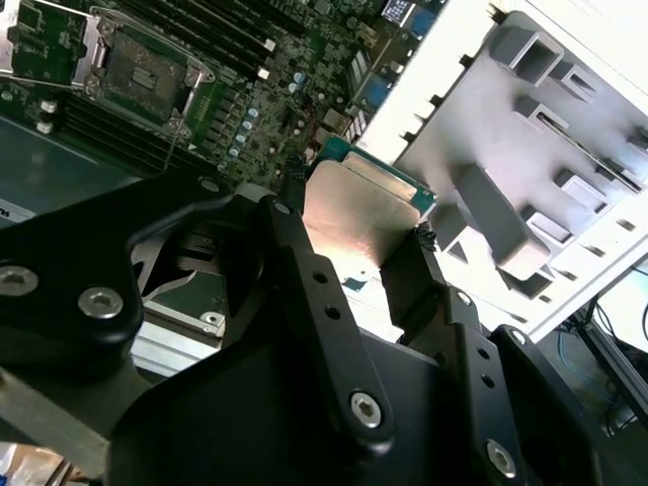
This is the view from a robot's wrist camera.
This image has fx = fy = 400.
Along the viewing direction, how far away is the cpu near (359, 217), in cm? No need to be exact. 14cm.
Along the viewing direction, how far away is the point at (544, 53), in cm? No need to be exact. 31cm.
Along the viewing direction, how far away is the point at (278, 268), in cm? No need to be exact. 9cm.
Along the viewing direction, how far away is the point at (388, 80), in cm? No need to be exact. 23cm.
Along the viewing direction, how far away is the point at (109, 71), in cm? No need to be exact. 33cm.
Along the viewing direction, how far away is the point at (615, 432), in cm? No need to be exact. 201cm.
